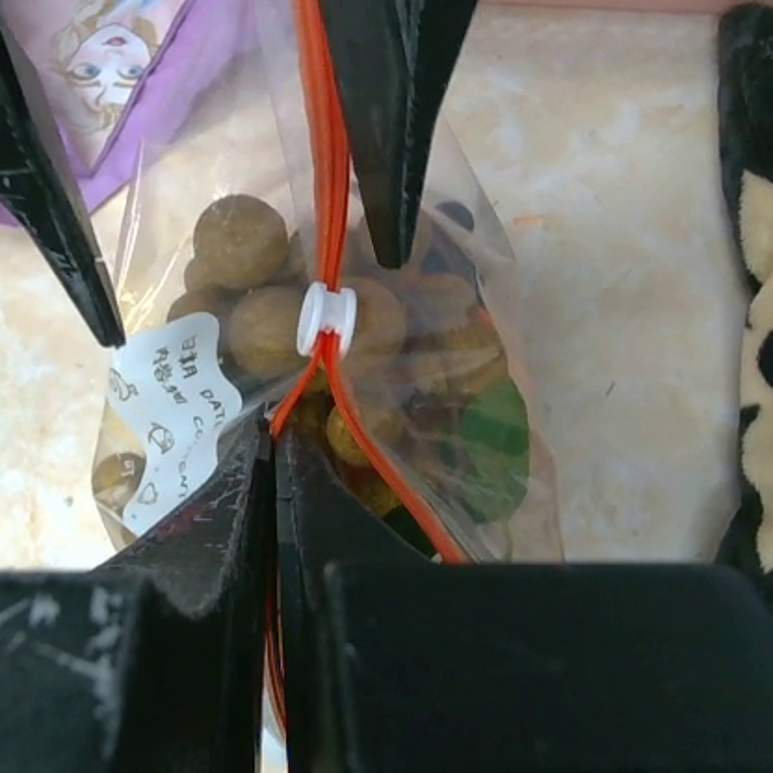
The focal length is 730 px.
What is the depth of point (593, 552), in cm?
33.5
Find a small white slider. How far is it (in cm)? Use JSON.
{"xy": [326, 318], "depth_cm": 15.0}
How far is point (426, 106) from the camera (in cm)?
14.0
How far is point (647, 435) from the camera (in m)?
0.34
